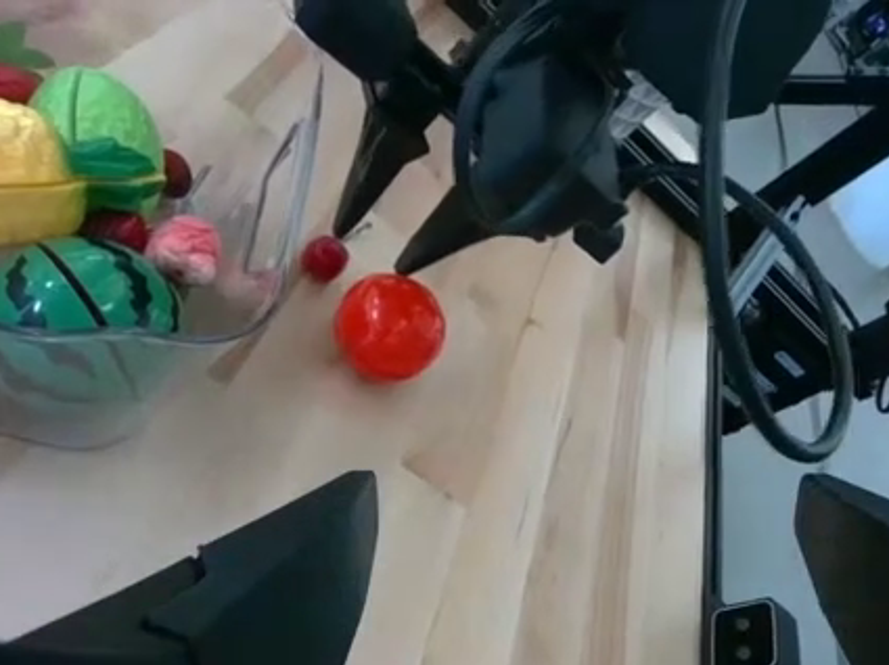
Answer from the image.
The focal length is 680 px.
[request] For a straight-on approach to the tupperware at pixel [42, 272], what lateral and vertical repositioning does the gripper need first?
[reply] Left by 16.1 cm, up by 1.7 cm.
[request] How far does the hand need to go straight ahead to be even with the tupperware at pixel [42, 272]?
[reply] About 10.9 cm.
